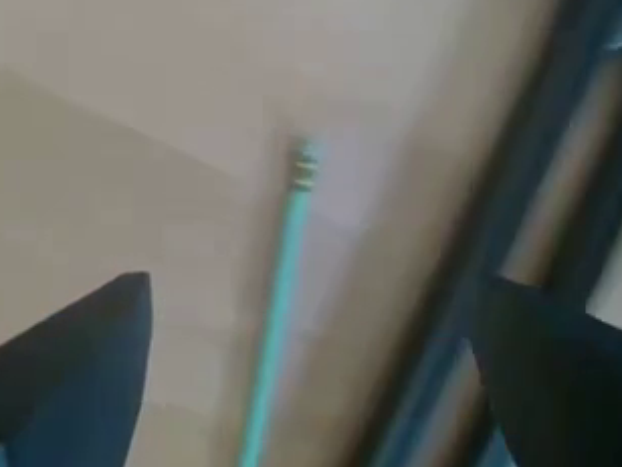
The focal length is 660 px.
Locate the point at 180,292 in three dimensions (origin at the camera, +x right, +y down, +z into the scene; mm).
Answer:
(-50, 22, 247)

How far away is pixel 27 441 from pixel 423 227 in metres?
0.229

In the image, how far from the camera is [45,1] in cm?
21.1

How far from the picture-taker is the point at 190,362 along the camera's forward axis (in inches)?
9.98

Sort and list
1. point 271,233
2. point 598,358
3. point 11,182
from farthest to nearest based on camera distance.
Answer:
1. point 271,233
2. point 11,182
3. point 598,358

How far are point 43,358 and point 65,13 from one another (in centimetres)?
17.8

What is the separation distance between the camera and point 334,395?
277 mm

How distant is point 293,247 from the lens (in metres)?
0.259

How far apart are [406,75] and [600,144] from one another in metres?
0.090

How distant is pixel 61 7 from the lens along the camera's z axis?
0.214 metres

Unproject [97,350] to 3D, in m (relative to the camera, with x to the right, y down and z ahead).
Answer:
(-0.025, 0.014, 0.076)

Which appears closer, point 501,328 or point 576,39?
point 501,328

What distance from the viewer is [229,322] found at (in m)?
0.256

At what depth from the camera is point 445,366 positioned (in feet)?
0.903

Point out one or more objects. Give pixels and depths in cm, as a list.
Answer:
- thin green stick [267, 350]: 26.3 cm

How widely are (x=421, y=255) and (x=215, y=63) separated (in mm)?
116

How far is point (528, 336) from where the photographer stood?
90 mm
